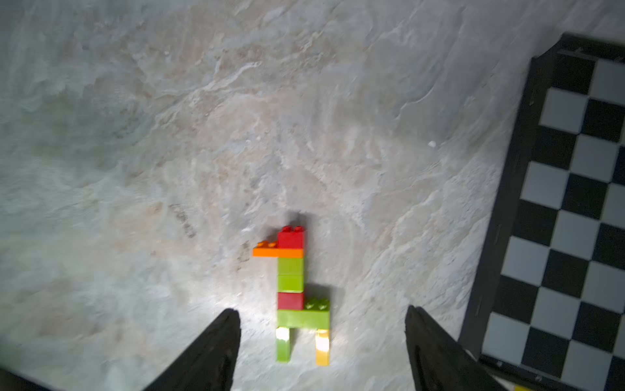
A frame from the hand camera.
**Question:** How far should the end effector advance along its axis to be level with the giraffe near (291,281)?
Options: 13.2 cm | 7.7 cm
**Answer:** 13.2 cm

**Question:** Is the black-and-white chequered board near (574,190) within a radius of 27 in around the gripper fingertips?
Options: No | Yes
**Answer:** Yes

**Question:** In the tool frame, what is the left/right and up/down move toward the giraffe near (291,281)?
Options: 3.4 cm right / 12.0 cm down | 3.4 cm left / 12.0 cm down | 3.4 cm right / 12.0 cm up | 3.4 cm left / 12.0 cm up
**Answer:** 3.4 cm left / 12.0 cm down

